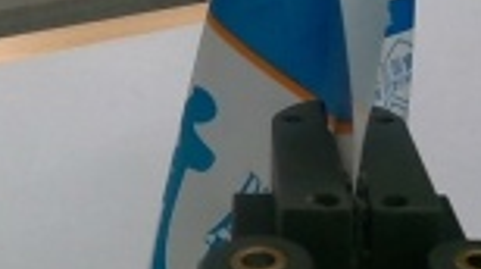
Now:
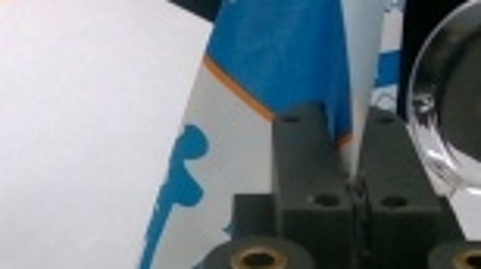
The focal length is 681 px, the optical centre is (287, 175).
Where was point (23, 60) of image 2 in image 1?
[473, 35]
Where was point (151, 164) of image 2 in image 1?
out of view
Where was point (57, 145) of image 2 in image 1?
out of view
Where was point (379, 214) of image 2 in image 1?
on the gripper
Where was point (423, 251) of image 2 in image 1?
on the gripper
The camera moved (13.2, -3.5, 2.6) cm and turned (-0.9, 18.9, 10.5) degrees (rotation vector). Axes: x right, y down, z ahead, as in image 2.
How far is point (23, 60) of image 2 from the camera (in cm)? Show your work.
In image 1: (473, 35)
Lens distortion: small
With the camera's turn undone = (473, 35) rotated by (0.9, -18.9, -10.5) degrees = (217, 17)
Shift in x = 217 - 23 = 194 px
Pixels from centre = 217 - 287 = -70 px
Depth = (focal length * move right - pixels from centre * move ahead) / shift = (681 * 13.2 - (-70) * 2.6) / 194 = (8989.2 - (-182)) / 194 = 9171.2 / 194 = 47.3 cm
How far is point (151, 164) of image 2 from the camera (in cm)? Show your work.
In image 1: out of view, so can't triangulate
Depth by eye: about 41.4 cm
